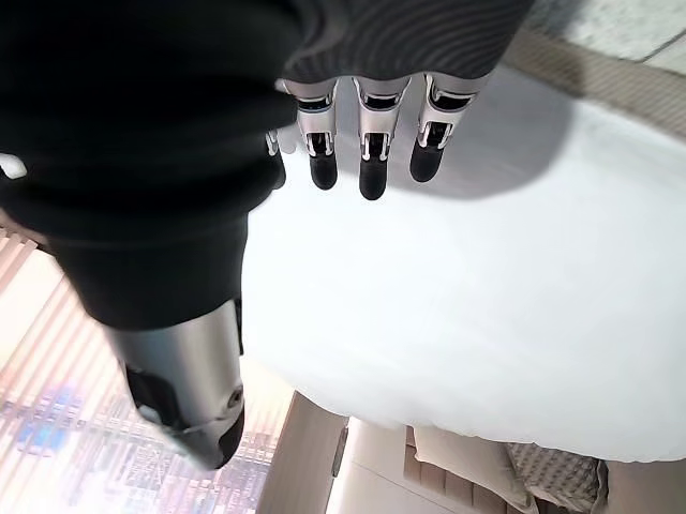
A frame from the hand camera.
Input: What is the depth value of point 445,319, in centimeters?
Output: About 38.8 cm.
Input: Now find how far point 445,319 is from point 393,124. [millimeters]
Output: Best guess: 287 mm.
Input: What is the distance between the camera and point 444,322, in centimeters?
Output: About 39.7 cm.
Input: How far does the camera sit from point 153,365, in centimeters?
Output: That's 6.7 cm.
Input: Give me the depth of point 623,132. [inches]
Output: Maybe 6.9 in.
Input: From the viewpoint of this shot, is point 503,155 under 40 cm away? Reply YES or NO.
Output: YES
